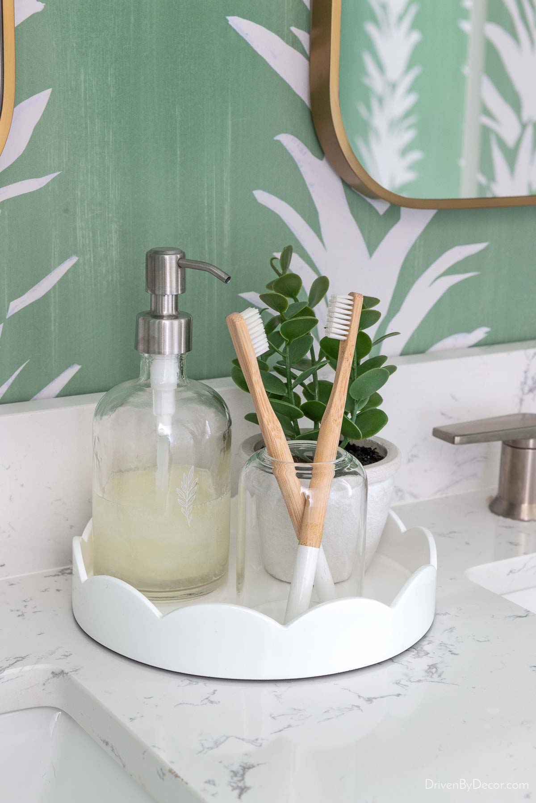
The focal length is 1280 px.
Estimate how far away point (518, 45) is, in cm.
104.6
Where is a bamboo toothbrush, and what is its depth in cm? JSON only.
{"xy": [325, 452], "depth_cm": 77.8}
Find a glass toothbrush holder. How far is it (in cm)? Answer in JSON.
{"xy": [281, 537], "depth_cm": 81.0}
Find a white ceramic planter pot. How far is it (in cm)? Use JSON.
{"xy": [374, 481], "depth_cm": 85.5}
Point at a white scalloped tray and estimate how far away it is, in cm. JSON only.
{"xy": [259, 633], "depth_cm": 74.8}
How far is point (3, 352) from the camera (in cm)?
87.0
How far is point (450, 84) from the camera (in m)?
1.01
